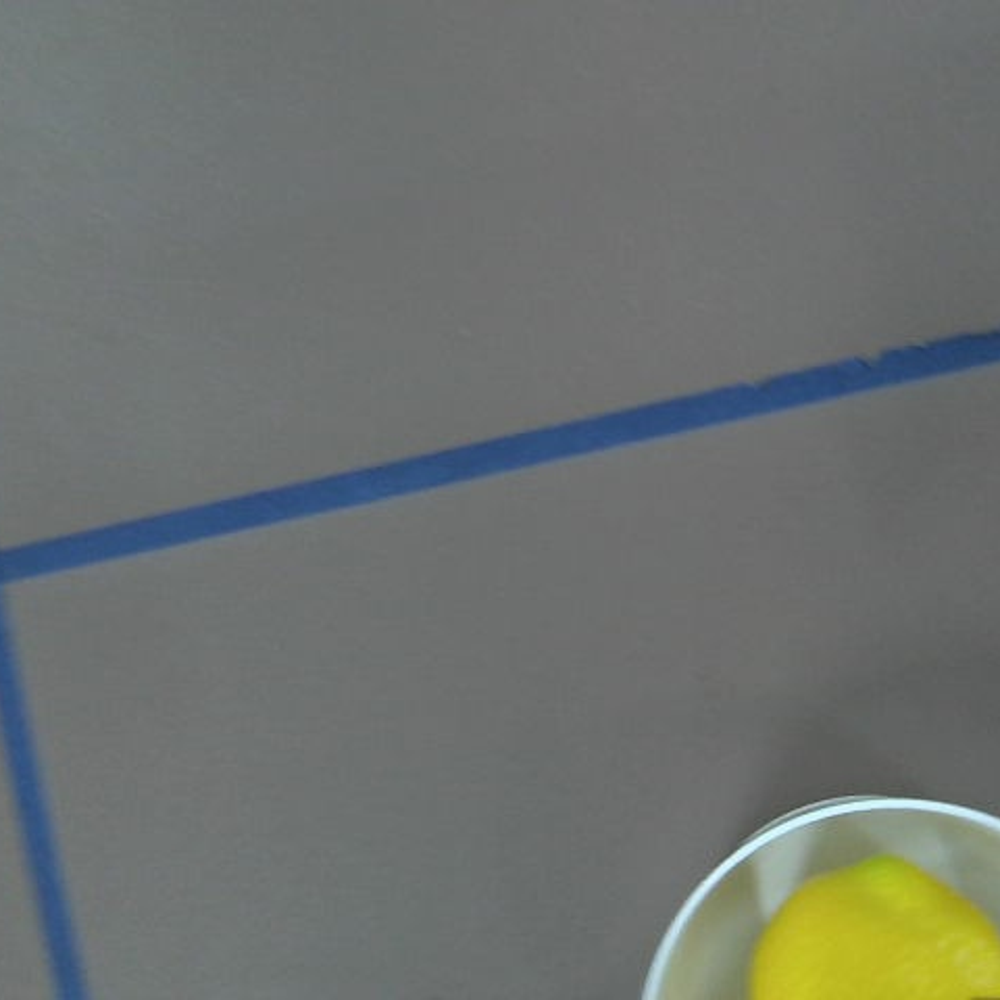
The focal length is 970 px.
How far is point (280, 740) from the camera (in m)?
0.277
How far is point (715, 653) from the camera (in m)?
0.266
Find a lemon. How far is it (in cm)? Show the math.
Location: (876, 928)
Edges: (767, 927), (994, 927)
Apparent span = 994 - 767 = 227 px
Real span ≈ 5.6 cm
Distance = focal length * real span / apparent span = 970 * 5.6 / 227 = 23.9 cm
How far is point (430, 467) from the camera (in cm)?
27.4
